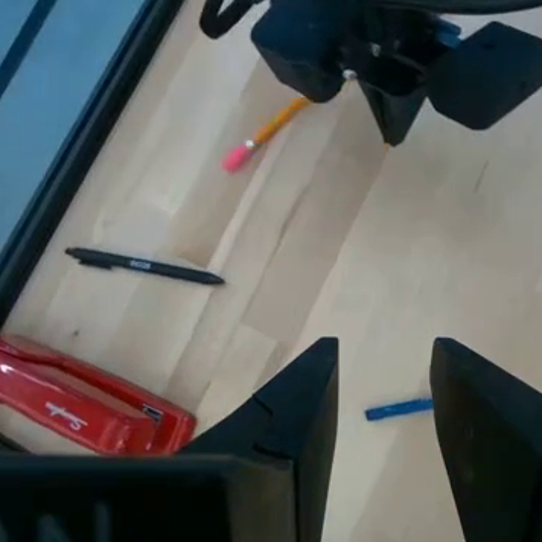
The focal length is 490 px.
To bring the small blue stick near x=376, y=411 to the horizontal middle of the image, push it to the left.
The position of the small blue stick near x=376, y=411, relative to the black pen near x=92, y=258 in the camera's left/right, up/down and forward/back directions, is 23 centimeters to the right, 11 centimeters down and 6 centimeters back.
